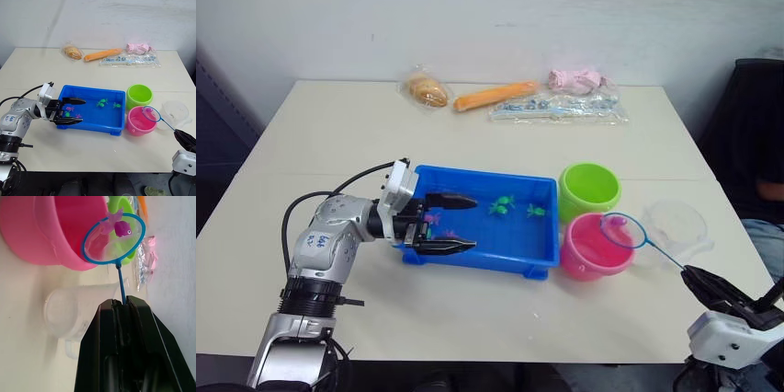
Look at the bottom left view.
### How far away from the viewer does the surface at (136,313) sit (inches)?
2.7

### Which is at less depth: the surface at (36,304) or the surface at (79,268)?
surface at (79,268)

### camera to the surface at (51,347) distance pls
Use inches.
9.0

### depth from camera for the surface at (32,338)
Use inches.
8.1

### depth of the surface at (36,219)
Use inches.
5.2

